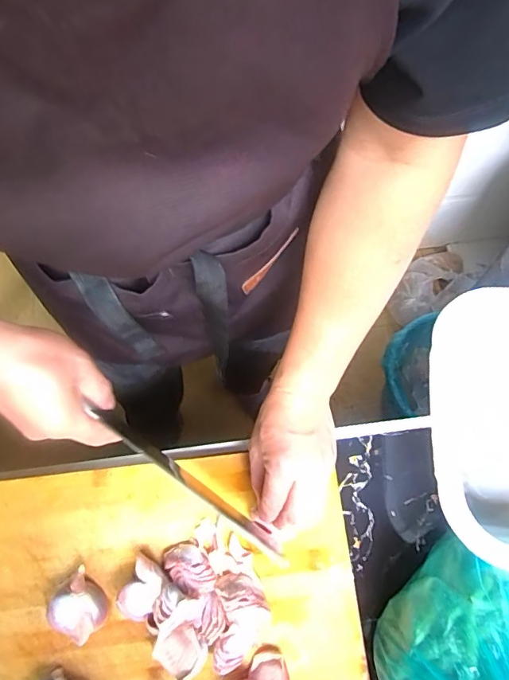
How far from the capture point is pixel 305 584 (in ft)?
1.432

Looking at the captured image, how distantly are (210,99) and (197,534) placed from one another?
0.389 meters

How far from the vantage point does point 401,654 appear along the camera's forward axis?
377 mm

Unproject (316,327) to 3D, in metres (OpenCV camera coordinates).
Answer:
(0.051, -0.010, 0.393)

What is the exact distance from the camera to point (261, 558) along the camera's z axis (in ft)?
1.461

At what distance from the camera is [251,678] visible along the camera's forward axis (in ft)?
1.304

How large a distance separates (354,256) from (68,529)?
14.71 inches

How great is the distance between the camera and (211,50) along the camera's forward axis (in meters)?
0.174

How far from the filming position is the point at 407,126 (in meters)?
0.270

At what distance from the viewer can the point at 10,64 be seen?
0.182 metres

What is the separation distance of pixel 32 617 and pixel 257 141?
455 mm

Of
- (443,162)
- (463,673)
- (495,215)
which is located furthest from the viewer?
(495,215)

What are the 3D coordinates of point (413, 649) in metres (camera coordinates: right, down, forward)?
(0.124, 0.241, 0.368)

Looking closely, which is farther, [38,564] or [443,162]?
[38,564]

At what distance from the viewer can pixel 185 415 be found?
3.968ft

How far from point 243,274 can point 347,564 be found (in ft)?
0.931

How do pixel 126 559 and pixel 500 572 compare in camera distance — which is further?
pixel 126 559

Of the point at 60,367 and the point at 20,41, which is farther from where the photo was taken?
the point at 60,367

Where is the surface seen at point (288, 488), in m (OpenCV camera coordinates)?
(0.029, 0.127, 0.403)

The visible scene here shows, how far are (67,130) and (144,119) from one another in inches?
1.39

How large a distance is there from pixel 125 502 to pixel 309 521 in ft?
0.609

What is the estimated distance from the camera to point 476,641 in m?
0.341

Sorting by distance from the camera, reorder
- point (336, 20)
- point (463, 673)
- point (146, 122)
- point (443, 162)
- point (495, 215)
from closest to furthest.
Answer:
point (336, 20), point (146, 122), point (443, 162), point (463, 673), point (495, 215)
